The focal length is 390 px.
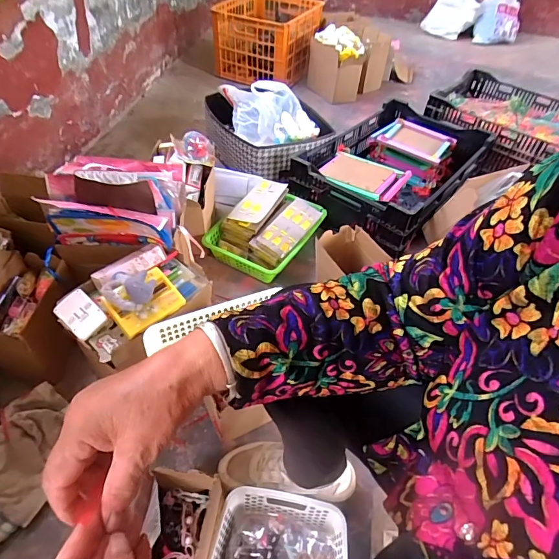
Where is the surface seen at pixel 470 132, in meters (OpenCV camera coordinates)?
(0.672, -0.517, 1.382)

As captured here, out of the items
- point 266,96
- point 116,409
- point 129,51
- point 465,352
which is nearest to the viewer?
point 116,409

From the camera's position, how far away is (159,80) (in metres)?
2.019

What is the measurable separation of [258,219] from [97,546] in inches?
34.13

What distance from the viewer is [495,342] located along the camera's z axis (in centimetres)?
24.5

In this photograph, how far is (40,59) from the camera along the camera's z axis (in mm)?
1202

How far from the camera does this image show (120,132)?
5.340 feet

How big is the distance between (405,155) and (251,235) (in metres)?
0.694

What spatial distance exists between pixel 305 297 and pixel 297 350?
4.8 cm

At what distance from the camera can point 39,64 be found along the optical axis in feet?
3.929

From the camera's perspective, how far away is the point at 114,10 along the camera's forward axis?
1.573 m

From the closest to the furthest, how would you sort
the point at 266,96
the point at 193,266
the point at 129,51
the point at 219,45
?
the point at 193,266 → the point at 266,96 → the point at 129,51 → the point at 219,45

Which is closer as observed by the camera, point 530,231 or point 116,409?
point 530,231

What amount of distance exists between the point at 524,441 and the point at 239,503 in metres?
0.559

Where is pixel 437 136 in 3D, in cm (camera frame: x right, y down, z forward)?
(55.1, -49.9, 137.7)

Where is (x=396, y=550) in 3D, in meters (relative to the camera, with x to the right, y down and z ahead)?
(0.091, 0.211, 0.306)

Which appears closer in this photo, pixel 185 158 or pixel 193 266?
pixel 193 266

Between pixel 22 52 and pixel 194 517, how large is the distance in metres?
1.298

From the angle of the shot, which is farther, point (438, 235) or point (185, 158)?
point (438, 235)

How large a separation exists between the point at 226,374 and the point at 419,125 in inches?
54.53

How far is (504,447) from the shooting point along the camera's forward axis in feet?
0.717

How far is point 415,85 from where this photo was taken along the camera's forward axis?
2.139 metres

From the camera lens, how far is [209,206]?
104.2cm
